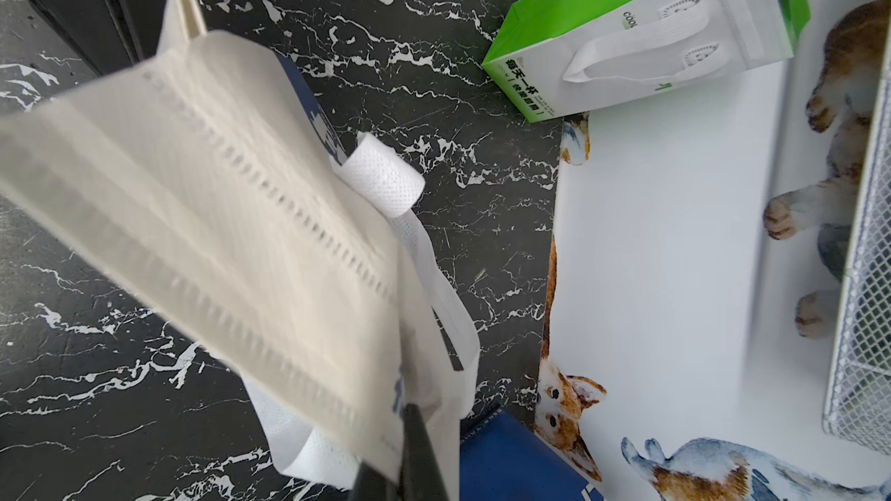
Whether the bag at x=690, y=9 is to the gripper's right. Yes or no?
yes
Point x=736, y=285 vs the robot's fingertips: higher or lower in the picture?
higher
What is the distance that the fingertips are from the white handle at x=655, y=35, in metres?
0.367 metres
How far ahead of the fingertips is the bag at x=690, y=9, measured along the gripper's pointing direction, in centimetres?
26.6 centimetres
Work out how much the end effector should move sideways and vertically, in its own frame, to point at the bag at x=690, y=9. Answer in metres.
0.232 metres to the right, then 0.105 metres up
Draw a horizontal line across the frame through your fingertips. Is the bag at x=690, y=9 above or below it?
above
